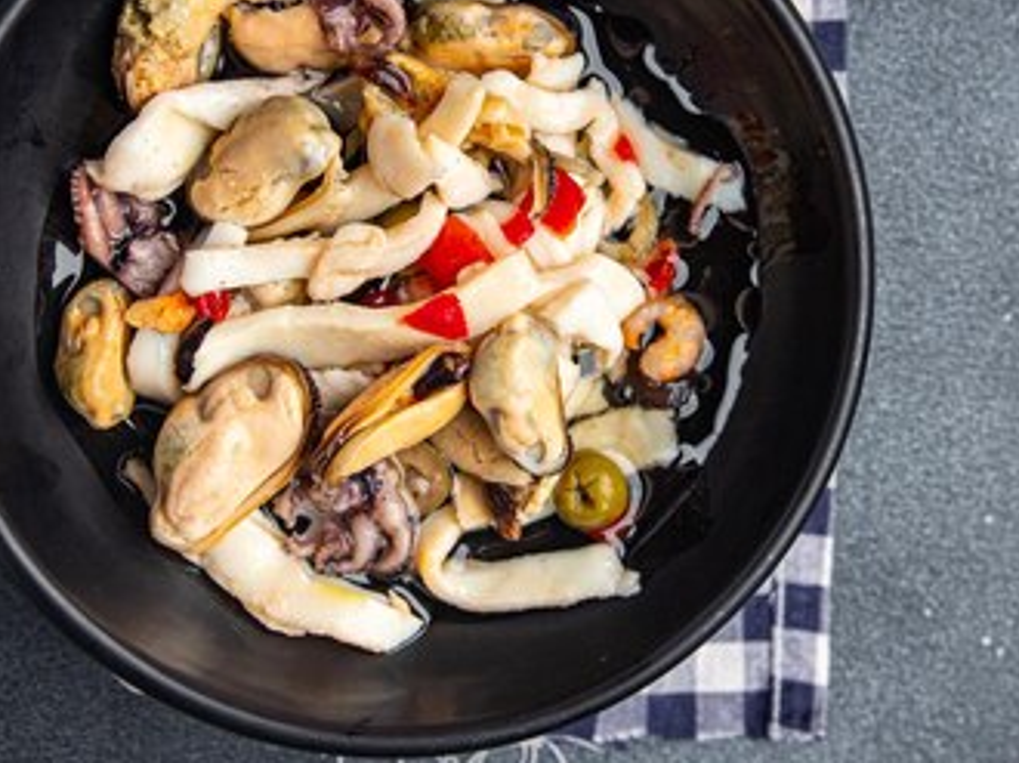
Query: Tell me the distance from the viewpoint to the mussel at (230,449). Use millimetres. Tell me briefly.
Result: About 532 mm from the camera.
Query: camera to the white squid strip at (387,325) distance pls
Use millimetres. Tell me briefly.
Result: Approximately 544 mm.
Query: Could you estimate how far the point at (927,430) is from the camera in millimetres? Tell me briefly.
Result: I'd estimate 638 mm.
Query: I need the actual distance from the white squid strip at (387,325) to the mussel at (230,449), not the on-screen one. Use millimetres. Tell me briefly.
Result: I get 41 mm.
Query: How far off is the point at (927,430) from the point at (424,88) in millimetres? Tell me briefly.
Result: ~162 mm
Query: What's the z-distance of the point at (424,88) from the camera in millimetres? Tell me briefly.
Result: I'd say 550 mm.
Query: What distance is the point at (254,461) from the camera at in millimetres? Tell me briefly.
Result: Looks like 535 mm.
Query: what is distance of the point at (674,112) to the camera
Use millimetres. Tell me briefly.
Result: 574 mm from the camera.
